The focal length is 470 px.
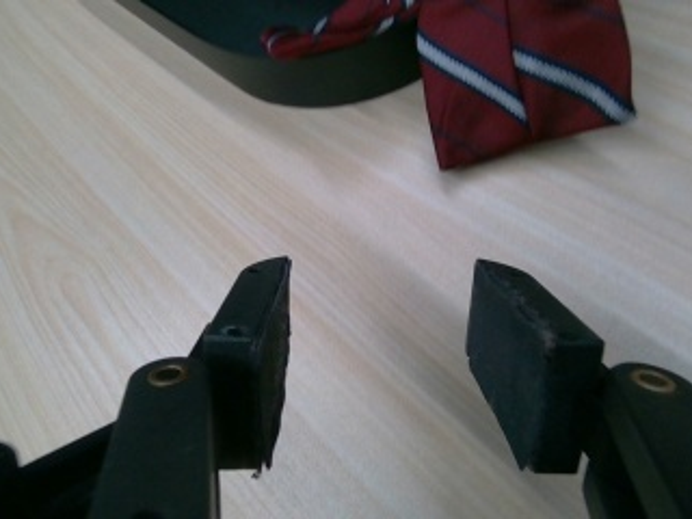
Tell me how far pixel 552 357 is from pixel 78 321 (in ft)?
0.614

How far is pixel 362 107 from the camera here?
0.189 metres

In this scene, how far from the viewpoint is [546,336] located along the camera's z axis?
0.071 meters

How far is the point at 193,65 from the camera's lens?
22.4 centimetres

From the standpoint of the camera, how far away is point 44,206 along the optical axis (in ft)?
0.725

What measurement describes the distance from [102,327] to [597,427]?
0.180 m

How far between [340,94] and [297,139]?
25 mm

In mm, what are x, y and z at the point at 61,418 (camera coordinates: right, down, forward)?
(-111, 62, 178)

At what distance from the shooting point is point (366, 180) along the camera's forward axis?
177 millimetres

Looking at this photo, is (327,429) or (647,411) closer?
(647,411)

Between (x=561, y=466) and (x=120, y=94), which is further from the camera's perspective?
(x=120, y=94)

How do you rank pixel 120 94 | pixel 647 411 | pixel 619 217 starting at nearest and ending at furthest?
pixel 647 411 → pixel 619 217 → pixel 120 94

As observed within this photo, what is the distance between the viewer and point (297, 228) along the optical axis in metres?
0.178

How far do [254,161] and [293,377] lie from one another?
91 millimetres

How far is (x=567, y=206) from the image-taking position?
154 mm

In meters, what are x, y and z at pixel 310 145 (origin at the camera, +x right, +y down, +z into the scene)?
(-0.015, -0.046, 0.190)

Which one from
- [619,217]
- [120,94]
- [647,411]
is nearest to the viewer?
[647,411]

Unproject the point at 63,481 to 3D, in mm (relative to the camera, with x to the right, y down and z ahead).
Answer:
(-38, 30, 62)

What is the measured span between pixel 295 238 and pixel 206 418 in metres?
0.120

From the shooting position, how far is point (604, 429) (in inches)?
2.70

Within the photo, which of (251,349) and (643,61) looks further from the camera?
(643,61)

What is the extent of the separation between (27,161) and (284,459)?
0.203 metres

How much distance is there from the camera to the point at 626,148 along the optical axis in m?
0.155
